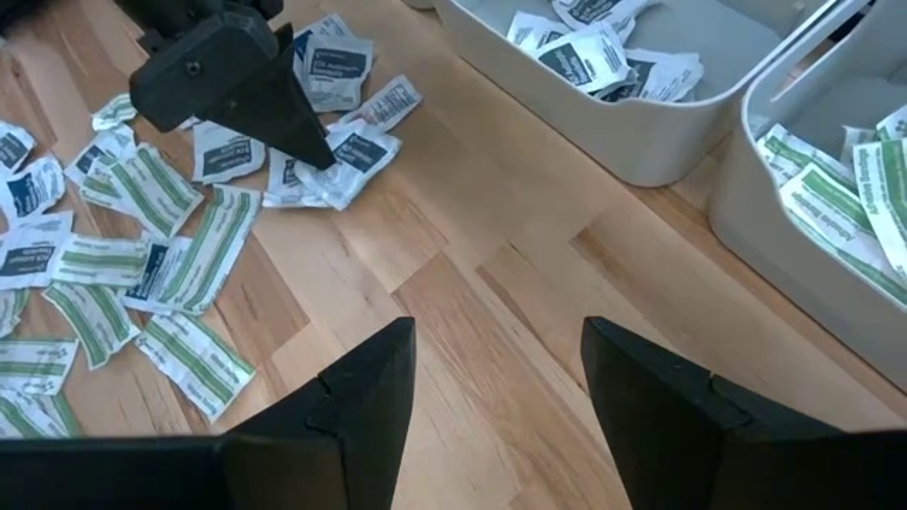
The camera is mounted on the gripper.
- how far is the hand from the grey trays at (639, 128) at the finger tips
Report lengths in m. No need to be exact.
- I estimate 0.12 m.
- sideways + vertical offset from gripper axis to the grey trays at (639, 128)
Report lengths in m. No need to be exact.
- Go 0.06 m to the right and 0.04 m up.
